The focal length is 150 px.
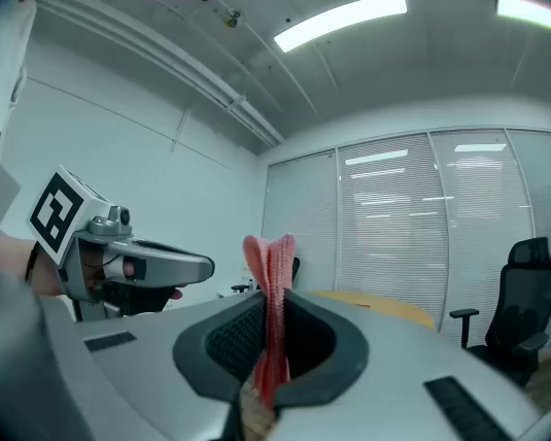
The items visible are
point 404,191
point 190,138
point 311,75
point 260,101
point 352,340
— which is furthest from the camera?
point 260,101

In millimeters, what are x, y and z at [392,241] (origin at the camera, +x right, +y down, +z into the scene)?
(1146, 214, 1296)

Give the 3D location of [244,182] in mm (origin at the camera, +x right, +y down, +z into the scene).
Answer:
(-481, -581, 2347)

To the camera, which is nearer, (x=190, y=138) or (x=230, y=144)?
(x=190, y=138)

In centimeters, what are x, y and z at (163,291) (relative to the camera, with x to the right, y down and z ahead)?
(-12.7, 8.0, 14.7)

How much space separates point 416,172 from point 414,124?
659mm

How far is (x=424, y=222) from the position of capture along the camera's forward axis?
3.722ft

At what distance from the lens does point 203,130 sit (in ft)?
5.95

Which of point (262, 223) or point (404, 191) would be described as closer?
point (404, 191)

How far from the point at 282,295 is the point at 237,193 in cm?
225.5

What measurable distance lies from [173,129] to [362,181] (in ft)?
7.51

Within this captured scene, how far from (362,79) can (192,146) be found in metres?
2.70

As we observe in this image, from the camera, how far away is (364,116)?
165.1 centimetres

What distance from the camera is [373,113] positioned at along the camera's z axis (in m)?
1.58

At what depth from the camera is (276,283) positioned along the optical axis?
10.0 cm

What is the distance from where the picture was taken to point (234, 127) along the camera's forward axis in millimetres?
2217

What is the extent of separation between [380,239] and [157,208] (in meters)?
2.31

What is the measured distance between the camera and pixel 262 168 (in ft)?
8.33

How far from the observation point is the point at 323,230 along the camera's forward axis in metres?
1.77

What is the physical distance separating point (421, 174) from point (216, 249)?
8.294ft

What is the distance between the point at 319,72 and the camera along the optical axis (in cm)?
179.7

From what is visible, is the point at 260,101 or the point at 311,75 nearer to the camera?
the point at 311,75

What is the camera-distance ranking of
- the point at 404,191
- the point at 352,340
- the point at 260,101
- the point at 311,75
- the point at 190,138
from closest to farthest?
the point at 352,340 < the point at 404,191 < the point at 190,138 < the point at 311,75 < the point at 260,101
